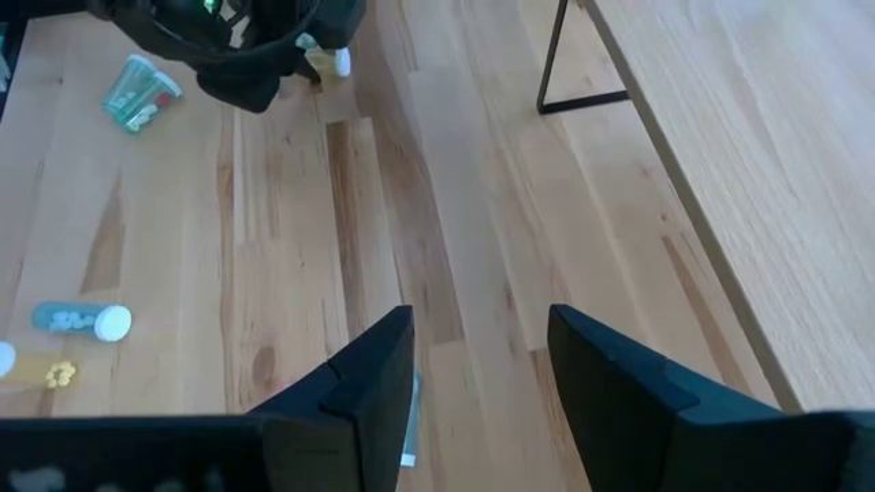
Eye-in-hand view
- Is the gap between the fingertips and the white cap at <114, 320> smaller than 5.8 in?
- no
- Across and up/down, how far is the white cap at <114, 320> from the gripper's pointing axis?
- 10.4 in to the left / 4.5 in down
